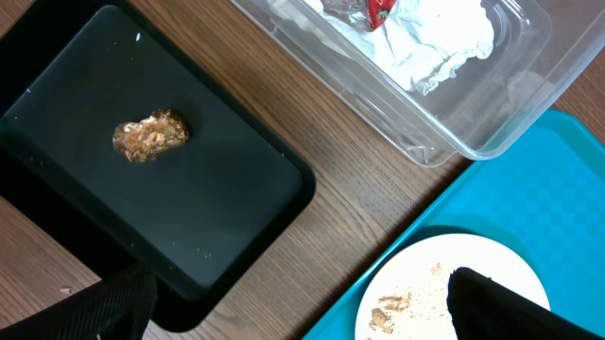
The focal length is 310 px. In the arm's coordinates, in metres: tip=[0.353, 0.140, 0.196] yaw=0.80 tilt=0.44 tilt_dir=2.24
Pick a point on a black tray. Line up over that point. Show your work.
Black tray: pixel (187, 212)
Spot straight below the gripper: (289, 202)
Gap right in the image ≈ -0.097 m
Gap up in the image ≈ -0.011 m
Image right, in the arm's axes = (cos(yaw), sin(yaw)) = (cos(0.80), sin(0.80)) = (0.697, 0.717)
Image up, in the arm's axes = (-sin(yaw), cos(yaw)) = (-0.717, 0.697)
Move = gap right × image right + gap up × image up = -0.097 × (0.697, 0.717) + (-0.011) × (-0.717, 0.697) = (-0.060, -0.077) m
New position = tip + move = (0.353, 0.140) + (-0.060, -0.077) = (0.293, 0.063) m
Length of the move = √((-0.060)² + (-0.077)²) = 0.098 m
Lined up to begin with (within 0.02 m)? 0.098 ≥ 0.02, so no
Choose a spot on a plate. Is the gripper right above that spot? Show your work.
Plate: pixel (414, 273)
Spot straight below the gripper: (289, 202)
Gap right in the image ≈ 0.122 m
Gap up in the image ≈ -0.068 m
Image right, in the arm's axes = (cos(yaw), sin(yaw)) = (cos(0.80), sin(0.80)) = (0.697, 0.717)
Image up, in the arm's axes = (-sin(yaw), cos(yaw)) = (-0.717, 0.697)
Move = gap right × image right + gap up × image up = 0.122 × (0.697, 0.717) + (-0.068) × (-0.717, 0.697) = (0.134, 0.040) m
New position = tip + move = (0.353, 0.140) + (0.134, 0.040) = (0.487, 0.180) m
Length of the move = √(0.134² + 0.040²) = 0.140 m
Lined up (within 0.02 m)? 0.140 ≥ 0.02, so no
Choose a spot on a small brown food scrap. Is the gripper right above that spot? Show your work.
Small brown food scrap: pixel (146, 138)
Spot straight below the gripper: (289, 202)
Gap right in the image ≈ -0.125 m
Gap up in the image ≈ 0.058 m
Image right, in the arm's axes = (cos(yaw), sin(yaw)) = (cos(0.80), sin(0.80)) = (0.697, 0.717)
Image up, in the arm's axes = (-sin(yaw), cos(yaw)) = (-0.717, 0.697)
Move = gap right × image right + gap up × image up = -0.125 × (0.697, 0.717) + 0.058 × (-0.717, 0.697) = (-0.129, -0.049) m
New position = tip + move = (0.353, 0.140) + (-0.129, -0.049) = (0.224, 0.091) m
Length of the move = √((-0.129)² + (-0.049)²) = 0.138 m
Lined up (within 0.02 m)? 0.138 ≥ 0.02, so no
